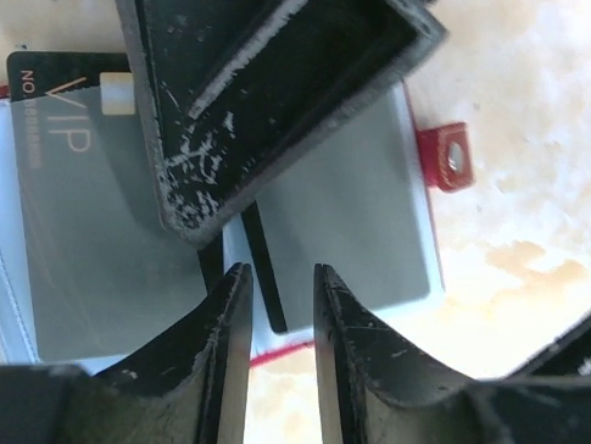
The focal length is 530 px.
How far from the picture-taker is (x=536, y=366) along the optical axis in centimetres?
22.6

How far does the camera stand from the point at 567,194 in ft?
0.735

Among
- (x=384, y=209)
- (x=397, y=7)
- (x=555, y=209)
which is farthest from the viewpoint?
(x=555, y=209)

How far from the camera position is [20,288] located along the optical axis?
144 millimetres

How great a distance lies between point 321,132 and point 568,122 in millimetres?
155

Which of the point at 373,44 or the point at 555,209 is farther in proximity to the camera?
the point at 555,209

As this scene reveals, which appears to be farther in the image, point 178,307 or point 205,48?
point 178,307

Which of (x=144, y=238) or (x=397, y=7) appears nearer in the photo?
(x=397, y=7)

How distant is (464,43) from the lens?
20.0 cm

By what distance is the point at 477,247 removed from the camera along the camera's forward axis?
0.688 ft

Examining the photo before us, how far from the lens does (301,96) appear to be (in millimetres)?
113

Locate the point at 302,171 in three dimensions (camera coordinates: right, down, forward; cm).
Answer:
(0.2, -1.6, 16.7)

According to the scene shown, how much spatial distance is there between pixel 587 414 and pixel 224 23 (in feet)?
0.315

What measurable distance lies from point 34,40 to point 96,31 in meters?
0.018

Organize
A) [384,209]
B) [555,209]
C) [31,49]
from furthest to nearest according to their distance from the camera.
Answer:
[555,209] > [384,209] > [31,49]

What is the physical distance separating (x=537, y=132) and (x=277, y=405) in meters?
0.149

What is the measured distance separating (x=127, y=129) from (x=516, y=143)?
0.151m

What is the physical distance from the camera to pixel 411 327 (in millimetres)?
202

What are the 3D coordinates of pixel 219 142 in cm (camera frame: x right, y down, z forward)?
(-1.7, -1.8, 12.0)

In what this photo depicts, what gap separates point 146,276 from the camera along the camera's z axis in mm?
152

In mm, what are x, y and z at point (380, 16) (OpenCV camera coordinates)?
(16, -39, 100)

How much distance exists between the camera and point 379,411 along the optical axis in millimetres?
61
